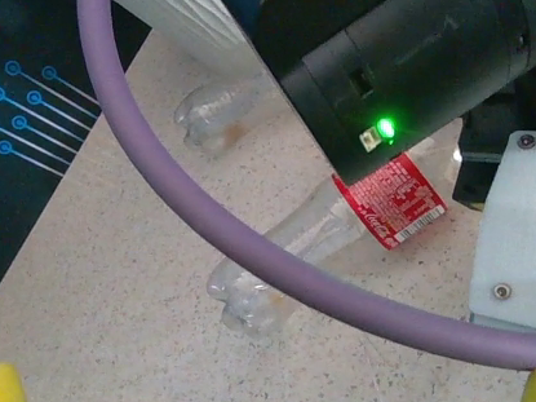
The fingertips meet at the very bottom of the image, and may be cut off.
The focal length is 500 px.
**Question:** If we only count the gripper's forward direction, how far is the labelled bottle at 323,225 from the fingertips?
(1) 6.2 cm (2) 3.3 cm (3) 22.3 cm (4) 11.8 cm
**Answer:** (3) 22.3 cm

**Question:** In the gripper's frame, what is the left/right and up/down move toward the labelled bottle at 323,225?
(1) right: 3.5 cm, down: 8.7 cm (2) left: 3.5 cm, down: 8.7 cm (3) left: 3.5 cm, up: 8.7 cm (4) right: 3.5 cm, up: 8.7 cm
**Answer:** (1) right: 3.5 cm, down: 8.7 cm

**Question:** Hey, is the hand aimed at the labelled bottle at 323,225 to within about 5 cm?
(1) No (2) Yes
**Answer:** (1) No

